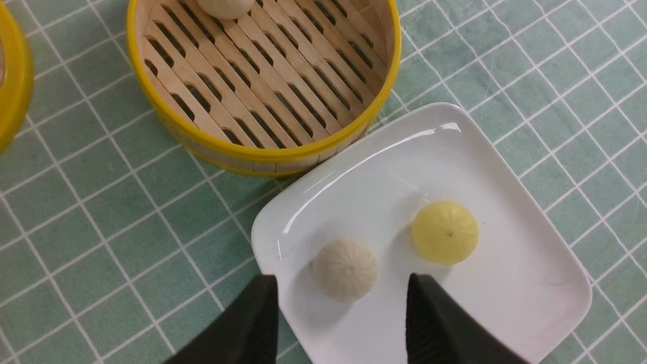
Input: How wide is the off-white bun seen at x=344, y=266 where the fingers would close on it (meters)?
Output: 0.050 meters
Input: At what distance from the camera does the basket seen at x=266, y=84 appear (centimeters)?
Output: 40.2 centimeters
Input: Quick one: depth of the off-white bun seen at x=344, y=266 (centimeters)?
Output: 35.6 centimeters
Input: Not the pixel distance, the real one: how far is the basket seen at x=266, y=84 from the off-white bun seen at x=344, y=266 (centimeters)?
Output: 17.3 centimeters
